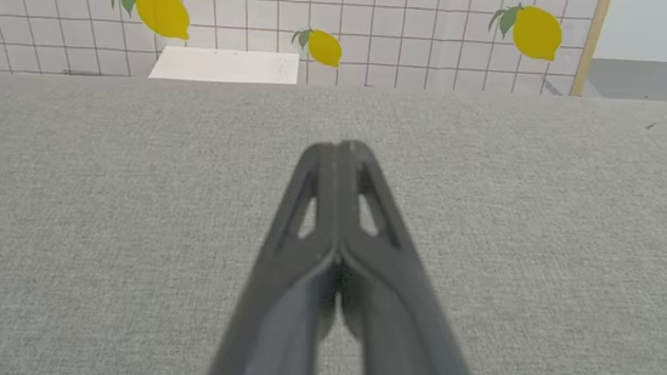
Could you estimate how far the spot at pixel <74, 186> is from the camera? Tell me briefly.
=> I'd estimate 32.1 centimeters.
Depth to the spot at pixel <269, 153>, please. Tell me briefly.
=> Around 35.1 centimeters.
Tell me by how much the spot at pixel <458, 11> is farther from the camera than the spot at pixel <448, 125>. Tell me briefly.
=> The gap is 47.5 centimeters.
